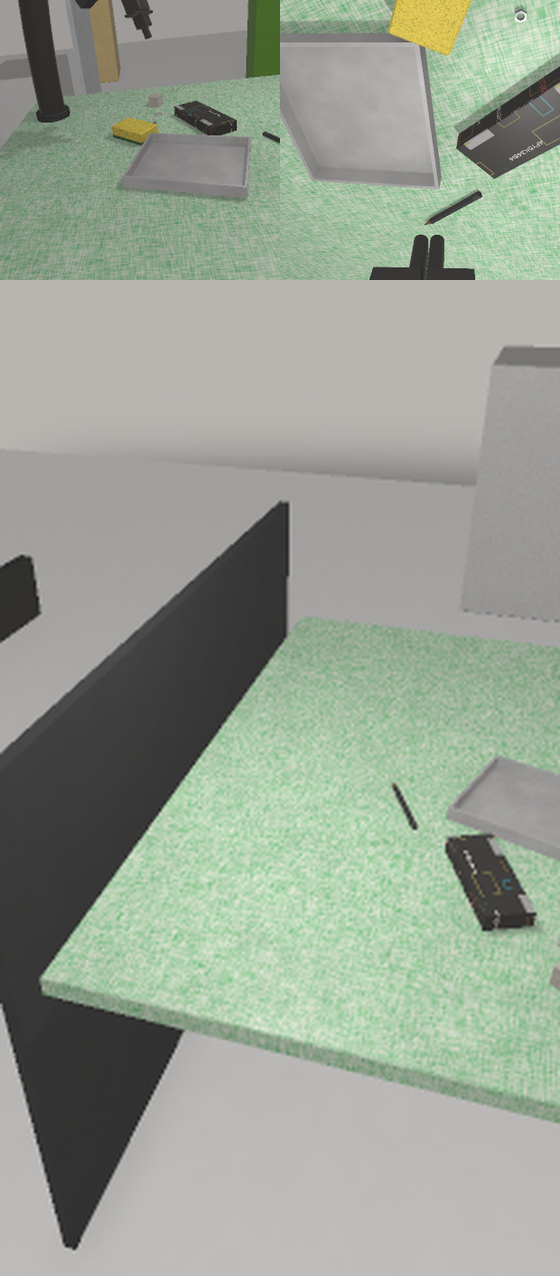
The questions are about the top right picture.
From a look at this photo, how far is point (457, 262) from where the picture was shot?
58.7cm

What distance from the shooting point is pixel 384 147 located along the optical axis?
417mm

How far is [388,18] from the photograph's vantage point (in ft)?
0.974

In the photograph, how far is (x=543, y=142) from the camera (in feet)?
1.076

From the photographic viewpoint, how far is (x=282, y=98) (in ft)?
1.257

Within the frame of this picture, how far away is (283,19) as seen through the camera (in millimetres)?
323

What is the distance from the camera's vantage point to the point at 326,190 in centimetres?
51.3
